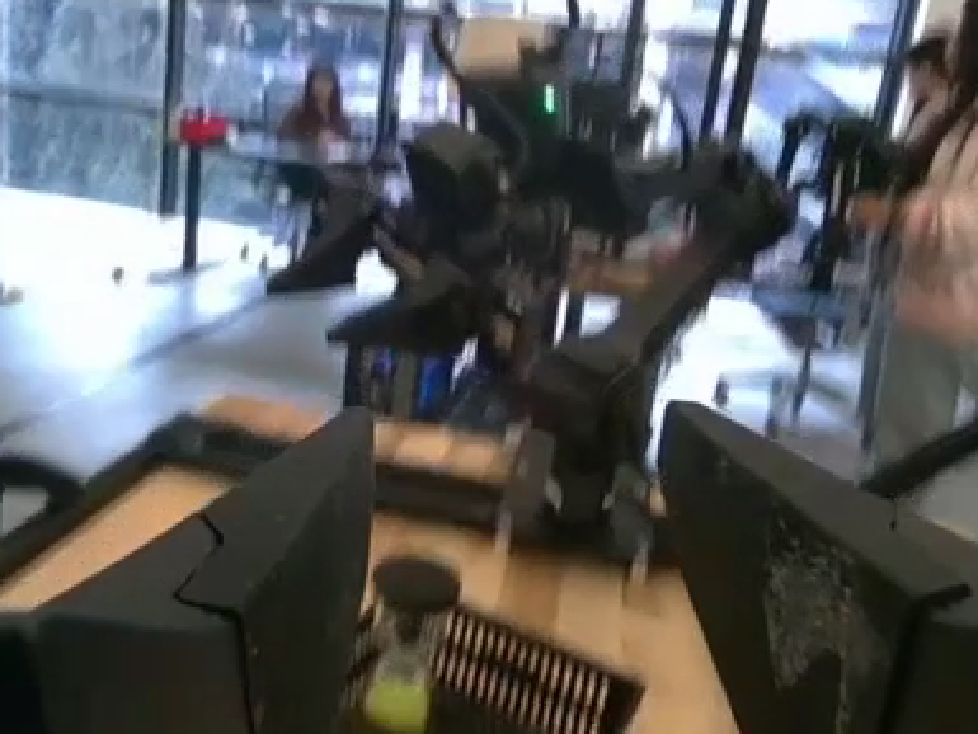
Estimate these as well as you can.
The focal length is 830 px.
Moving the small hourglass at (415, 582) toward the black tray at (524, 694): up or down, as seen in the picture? down
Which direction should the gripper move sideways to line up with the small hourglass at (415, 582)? left
